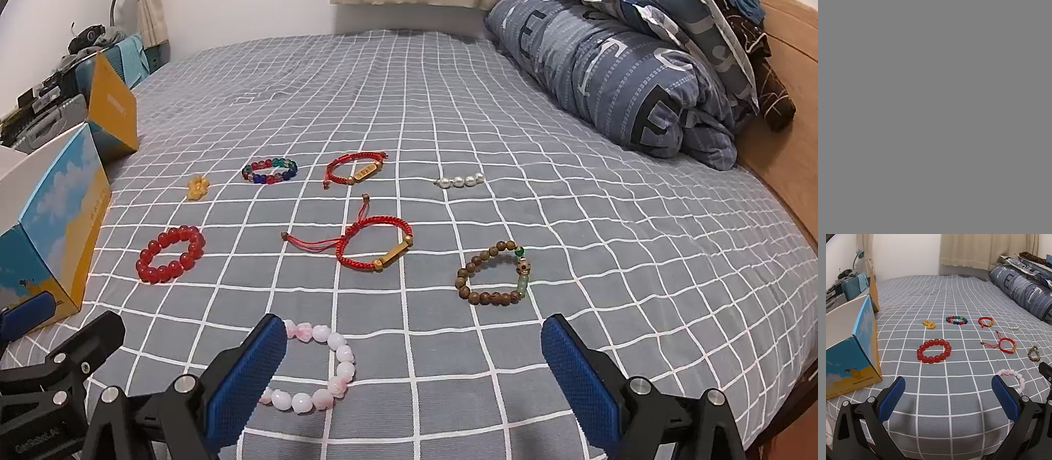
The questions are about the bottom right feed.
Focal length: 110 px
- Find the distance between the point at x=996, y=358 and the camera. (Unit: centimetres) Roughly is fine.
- 23 cm
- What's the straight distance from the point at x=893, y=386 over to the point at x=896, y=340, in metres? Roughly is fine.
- 0.21 m
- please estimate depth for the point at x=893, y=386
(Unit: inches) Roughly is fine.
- 3 in
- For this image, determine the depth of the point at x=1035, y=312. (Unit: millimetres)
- 453 mm
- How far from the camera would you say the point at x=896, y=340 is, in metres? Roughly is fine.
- 0.27 m
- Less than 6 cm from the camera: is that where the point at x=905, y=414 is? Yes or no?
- no
